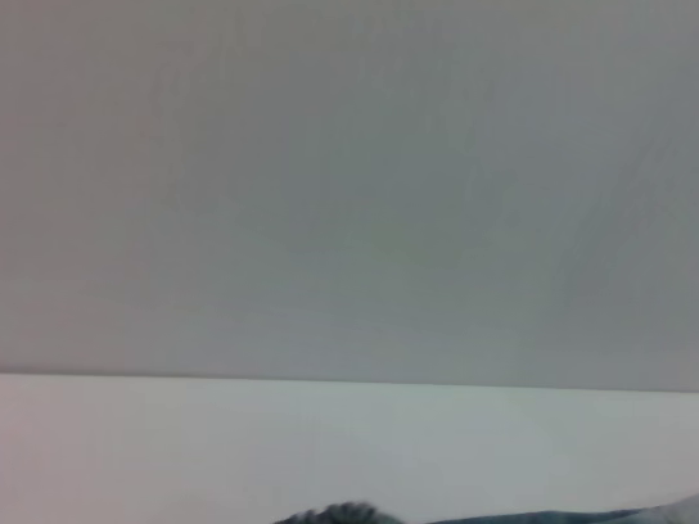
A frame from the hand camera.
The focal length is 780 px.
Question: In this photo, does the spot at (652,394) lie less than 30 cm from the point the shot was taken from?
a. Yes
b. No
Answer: b.

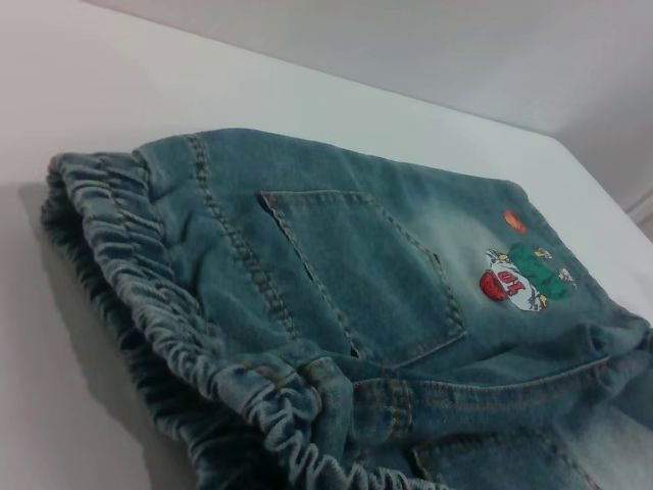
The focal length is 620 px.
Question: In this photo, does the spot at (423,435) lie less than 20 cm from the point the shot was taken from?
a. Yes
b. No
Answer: b.

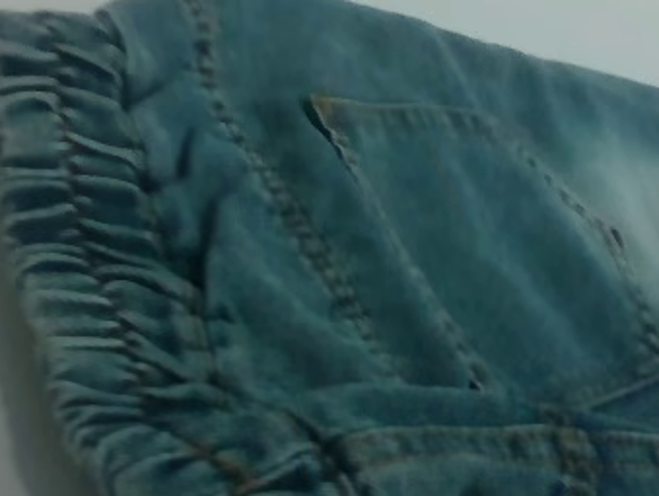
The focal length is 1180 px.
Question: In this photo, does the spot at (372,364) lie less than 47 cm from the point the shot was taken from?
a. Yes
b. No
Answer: a.

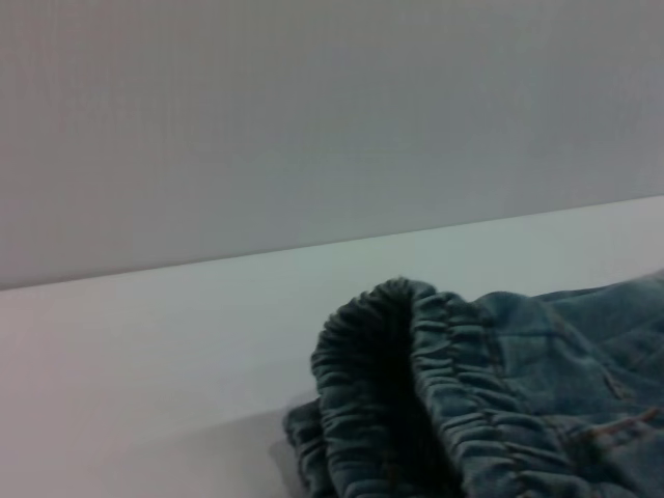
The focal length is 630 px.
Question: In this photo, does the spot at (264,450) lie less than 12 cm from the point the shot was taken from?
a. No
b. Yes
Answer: a.

